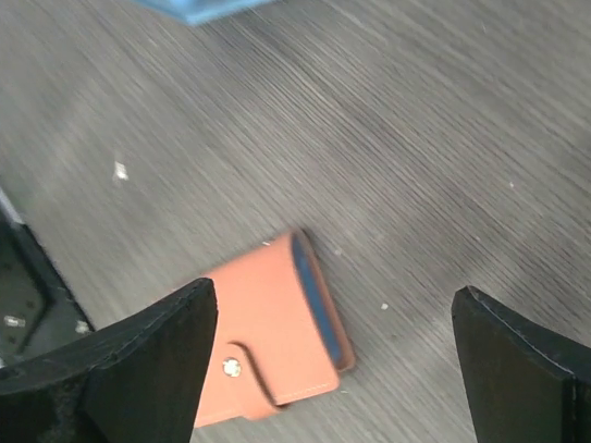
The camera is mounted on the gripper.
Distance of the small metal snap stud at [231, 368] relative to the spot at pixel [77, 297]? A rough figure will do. 0.16 metres.
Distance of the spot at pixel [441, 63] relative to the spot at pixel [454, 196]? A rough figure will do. 0.06 metres.
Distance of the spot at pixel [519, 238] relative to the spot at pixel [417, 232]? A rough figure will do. 0.04 metres.
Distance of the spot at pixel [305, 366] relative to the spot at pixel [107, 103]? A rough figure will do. 0.22 metres.
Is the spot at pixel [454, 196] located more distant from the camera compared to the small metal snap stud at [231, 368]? No.
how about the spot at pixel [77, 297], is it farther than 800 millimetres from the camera No.
